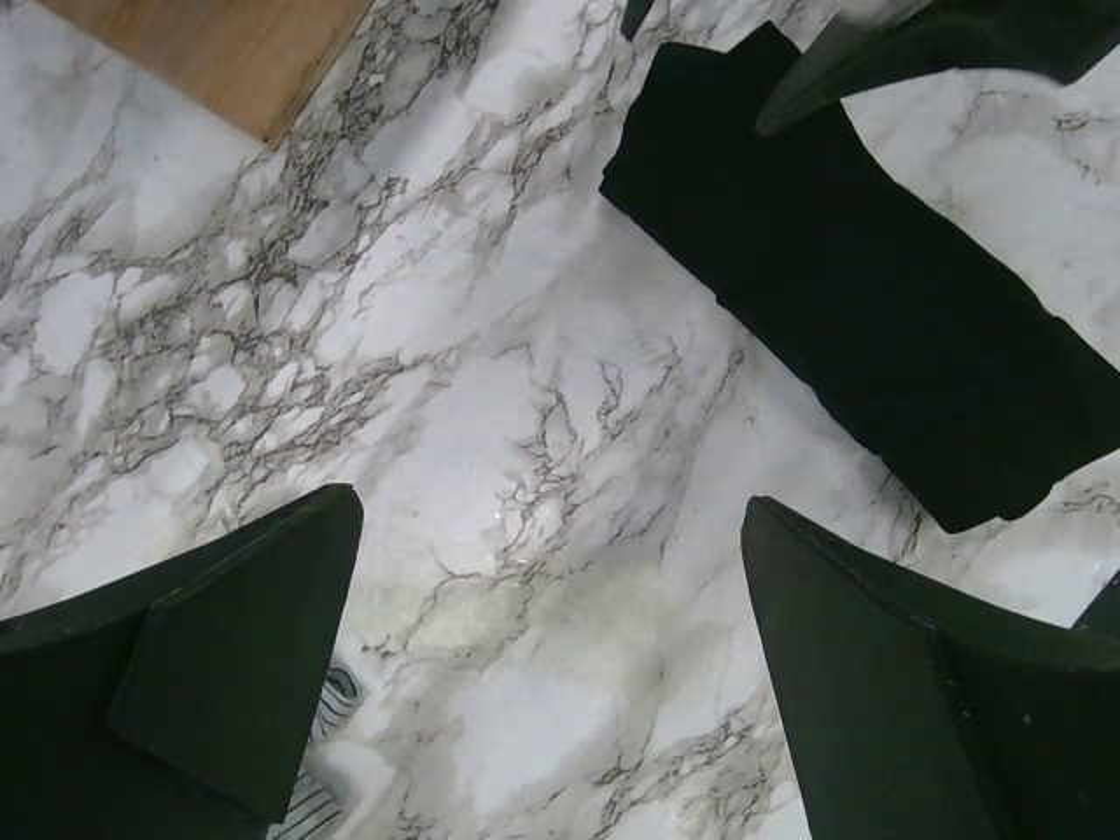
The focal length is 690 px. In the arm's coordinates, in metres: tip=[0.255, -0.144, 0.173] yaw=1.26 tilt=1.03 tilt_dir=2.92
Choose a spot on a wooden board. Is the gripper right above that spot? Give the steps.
Wooden board: pixel (251, 60)
Going straight down, the gripper lands at: (608, 523)
Error right in the image ≈ -0.173 m
Error up in the image ≈ 0.230 m
Image right, in the arm's axes = (cos(yaw), sin(yaw)) = (cos(1.26), sin(1.26)) = (0.306, 0.952)
Image up, in the arm's axes = (-sin(yaw), cos(yaw)) = (-0.952, 0.306)
Move = error right * image right + error up * image up = -0.173 * (0.306, 0.952) + 0.230 * (-0.952, 0.306) = (-0.272, -0.094) m
Goal = tip + move = (0.255, -0.144) + (-0.272, -0.094) = (-0.017, -0.238) m
Distance to move = sqrt((-0.272)^2 + (-0.094)^2) = 0.288 m
Lined up (within 0.02 m)? 0.288 >= 0.02, so no
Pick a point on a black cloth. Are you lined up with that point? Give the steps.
Black cloth: pixel (923, 345)
Going straight down, the gripper lands at: (608, 523)
Error right in the image ≈ 0.126 m
Error up in the image ≈ 0.066 m
Image right, in the arm's axes = (cos(yaw), sin(yaw)) = (cos(1.26), sin(1.26)) = (0.306, 0.952)
Image up, in the arm's axes = (-sin(yaw), cos(yaw)) = (-0.952, 0.306)
Move = error right * image right + error up * image up = 0.126 * (0.306, 0.952) + 0.066 * (-0.952, 0.306) = (-0.024, 0.140) m
Goal = tip + move = (0.255, -0.144) + (-0.024, 0.140) = (0.231, -0.004) m
Distance to move = sqrt((-0.024)^2 + 0.140^2) = 0.142 m
Lined up (within 0.02 m)? 0.142 >= 0.02, so no
